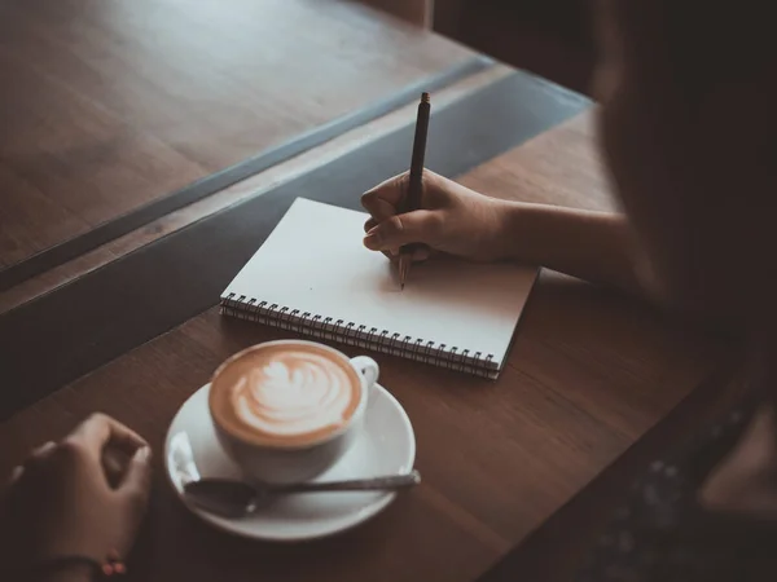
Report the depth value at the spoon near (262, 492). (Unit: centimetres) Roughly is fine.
92 cm
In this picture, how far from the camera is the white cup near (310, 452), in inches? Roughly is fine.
36 in
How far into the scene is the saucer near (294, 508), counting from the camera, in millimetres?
919 mm
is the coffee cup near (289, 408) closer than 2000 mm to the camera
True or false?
True
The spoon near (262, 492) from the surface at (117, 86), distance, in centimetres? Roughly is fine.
58 cm
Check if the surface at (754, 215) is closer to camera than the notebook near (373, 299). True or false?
True
